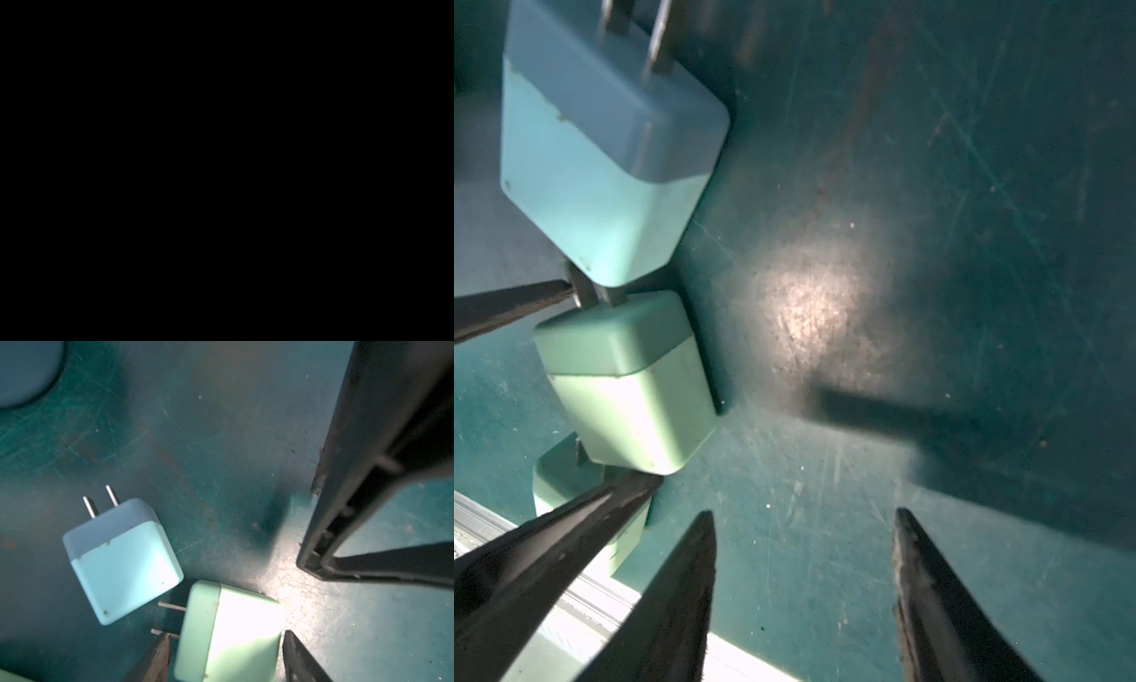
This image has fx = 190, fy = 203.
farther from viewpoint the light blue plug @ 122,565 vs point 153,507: Point 153,507
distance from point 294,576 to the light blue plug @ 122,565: 0.092m
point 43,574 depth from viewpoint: 0.103m
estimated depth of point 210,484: 0.118m
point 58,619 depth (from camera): 0.100m
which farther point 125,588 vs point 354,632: Point 354,632
